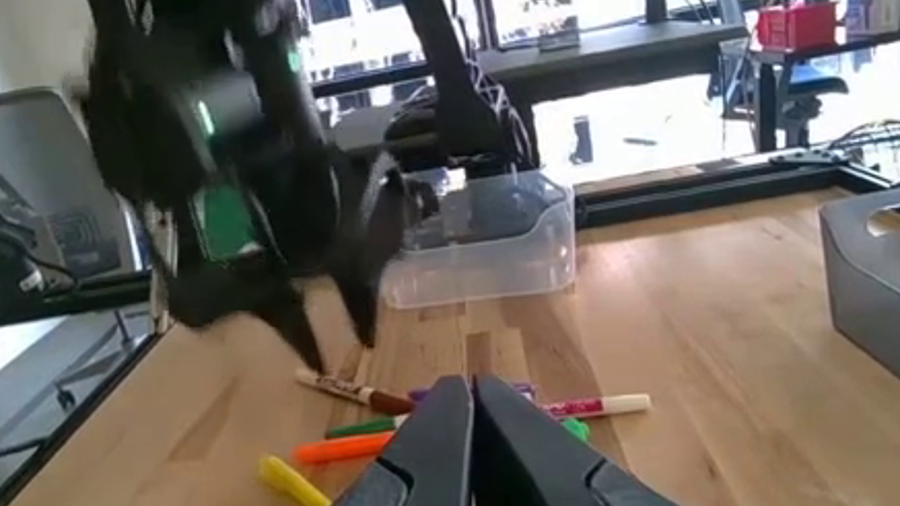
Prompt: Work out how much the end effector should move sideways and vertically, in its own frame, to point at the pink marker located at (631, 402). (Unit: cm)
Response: 12.4 to the right and 15.5 down

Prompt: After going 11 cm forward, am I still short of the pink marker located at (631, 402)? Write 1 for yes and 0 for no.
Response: 1

